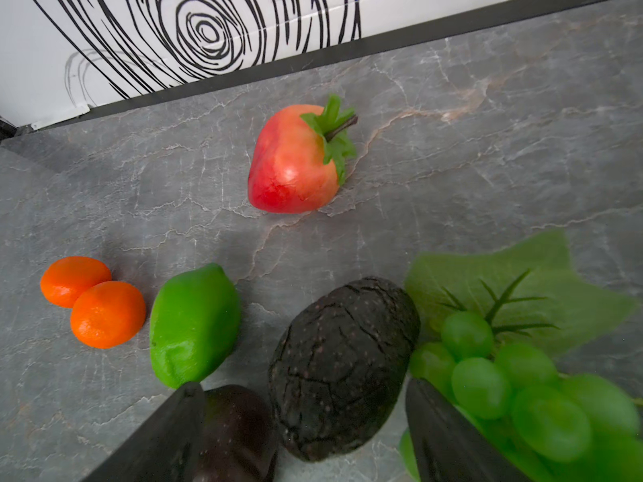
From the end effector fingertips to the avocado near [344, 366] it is 18mm.
